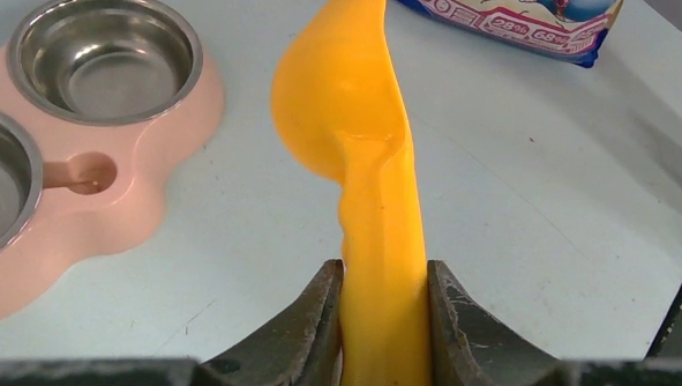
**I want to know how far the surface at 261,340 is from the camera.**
Estimated at 88 millimetres.

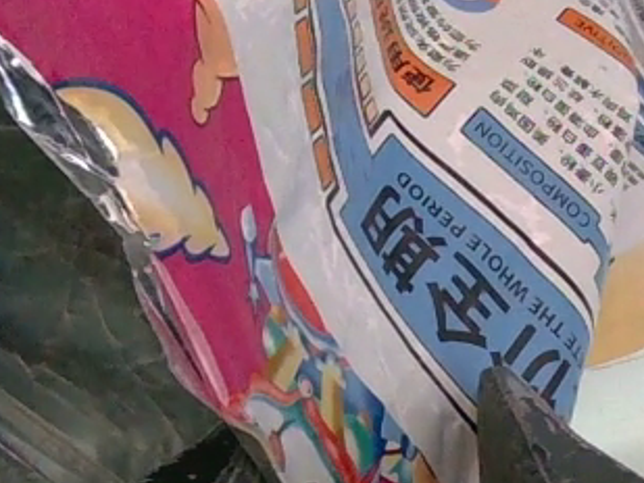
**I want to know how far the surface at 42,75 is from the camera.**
Estimated at 87 millimetres.

